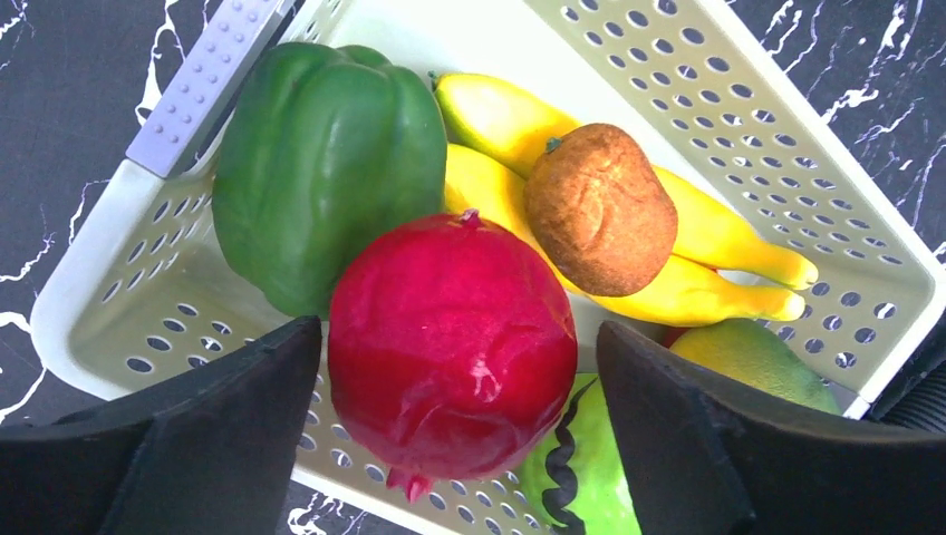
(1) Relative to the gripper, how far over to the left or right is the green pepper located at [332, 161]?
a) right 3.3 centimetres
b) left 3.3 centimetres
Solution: b
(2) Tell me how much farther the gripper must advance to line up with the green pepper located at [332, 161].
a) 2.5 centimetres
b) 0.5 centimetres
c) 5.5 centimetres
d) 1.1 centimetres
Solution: a
